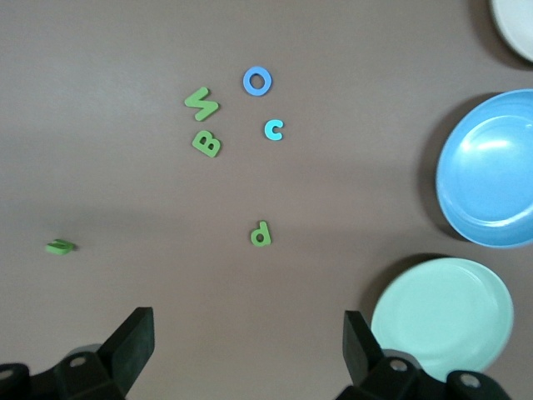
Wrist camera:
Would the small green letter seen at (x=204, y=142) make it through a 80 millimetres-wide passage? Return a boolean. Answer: True
